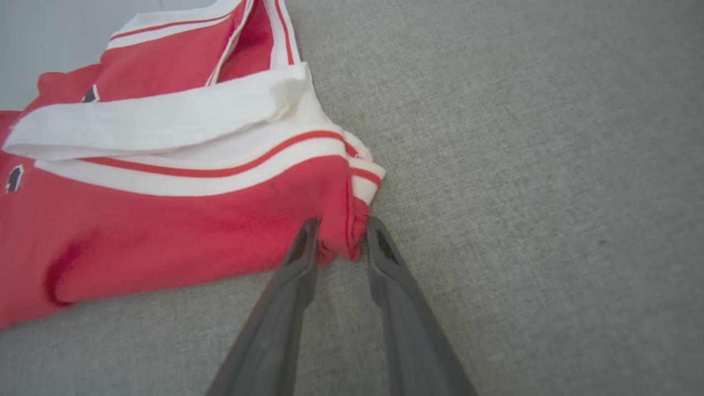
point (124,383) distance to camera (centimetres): 9.8
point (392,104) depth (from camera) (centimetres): 12.4
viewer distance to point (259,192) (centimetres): 10.5
